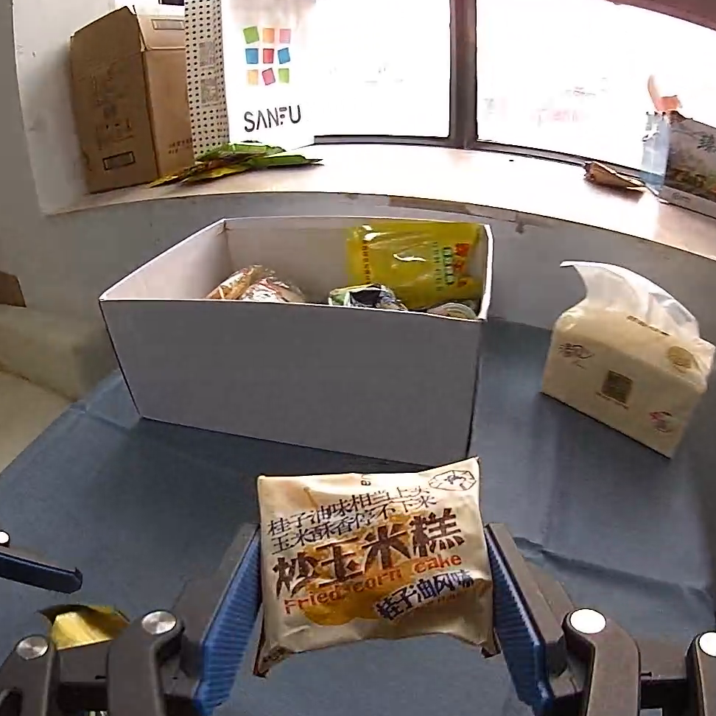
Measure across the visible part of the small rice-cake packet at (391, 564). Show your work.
True span ≈ 5.6 cm
Opposite edges: (261, 575), (488, 556)
Apparent span = √((488 − 261)² + (575 − 556)²) = 228 px
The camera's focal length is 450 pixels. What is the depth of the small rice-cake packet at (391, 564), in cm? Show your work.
Distance = focal length × true span ÷ apparent span = 450 × 5.6 ÷ 228 = 11.1 cm
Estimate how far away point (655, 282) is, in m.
0.388
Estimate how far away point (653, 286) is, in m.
0.273
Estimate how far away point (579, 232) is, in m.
0.400
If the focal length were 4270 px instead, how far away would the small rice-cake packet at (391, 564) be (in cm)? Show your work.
Distance = focal length × true span ÷ apparent span = 4270 × 5.6 ÷ 228 = 104.9 cm
